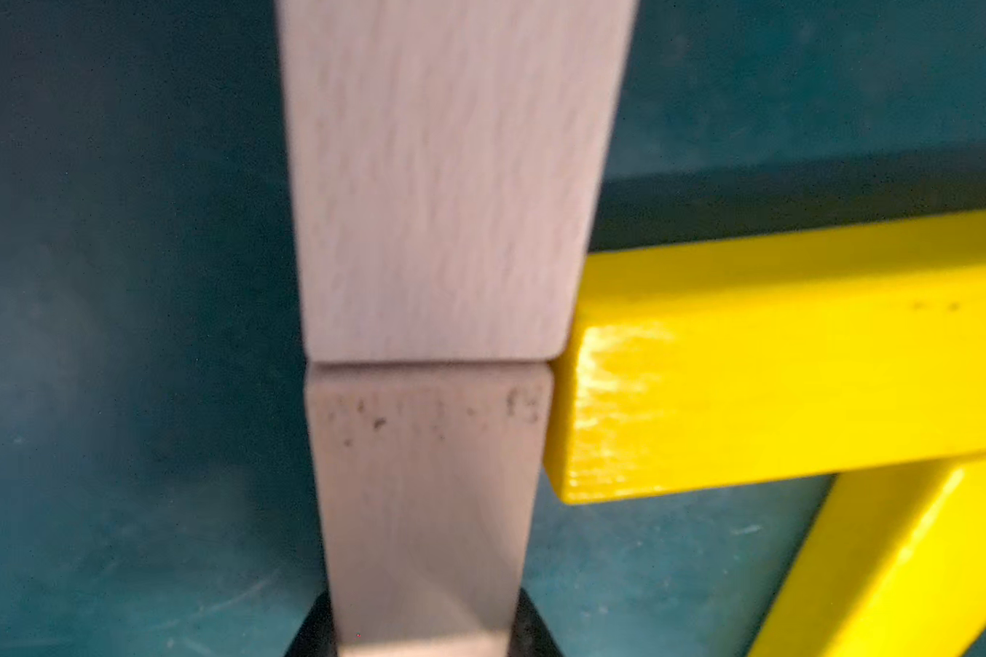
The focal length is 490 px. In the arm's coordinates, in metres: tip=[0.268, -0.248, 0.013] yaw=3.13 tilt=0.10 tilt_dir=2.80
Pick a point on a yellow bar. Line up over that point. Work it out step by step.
Yellow bar: pixel (777, 357)
Spot straight below the gripper: (426, 565)
Error right in the image ≈ 0.039 m
Error up in the image ≈ 0.055 m
Image right, in the arm's axes = (cos(yaw), sin(yaw)) = (cos(3.13), sin(3.13)) = (-1.000, 0.012)
Image up, in the arm's axes = (-sin(yaw), cos(yaw)) = (-0.012, -1.000)
Move = error right · image right + error up · image up = 0.039 · (-1.000, 0.012) + 0.055 · (-0.012, -1.000) = (-0.040, -0.055) m
Goal = tip + move = (0.268, -0.248) + (-0.040, -0.055) = (0.228, -0.303) m
Length of the move = √((-0.040)² + (-0.055)²) = 0.068 m
Lined up before the move (within 0.02 m)? 0.068 ≥ 0.02, so no
